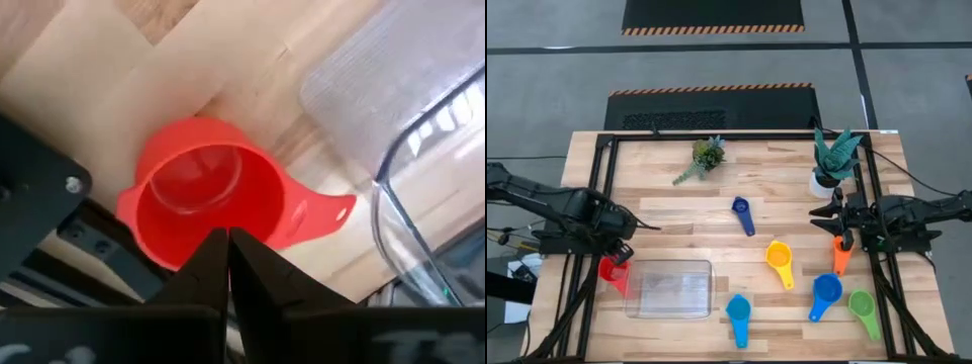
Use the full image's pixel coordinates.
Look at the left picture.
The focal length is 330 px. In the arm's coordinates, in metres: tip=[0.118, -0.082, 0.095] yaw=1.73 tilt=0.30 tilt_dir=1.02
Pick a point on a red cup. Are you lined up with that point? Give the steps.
Red cup: pixel (204, 192)
Spot straight below the gripper: (176, 133)
Gap right in the picture ≈ 0.018 m
Gap up in the picture ≈ -0.046 m
Picture right, in the arm's axes = (cos(yaw), sin(yaw)) = (cos(1.73), sin(1.73)) = (-0.159, 0.987)
Picture up, in the arm's axes = (-sin(yaw), cos(yaw)) = (-0.987, -0.159)
Move = gap right * picture right + gap up * picture up = 0.018 * (-0.159, 0.987) + (-0.046) * (-0.987, -0.159) = (0.043, 0.025) m
New position = tip + move = (0.118, -0.082) + (0.043, 0.025) = (0.161, -0.057) m
Length of the move = sqrt(0.043^2 + 0.025^2) = 0.050 m
Lined up (within 0.02 m)? 0.050 >= 0.02, so no
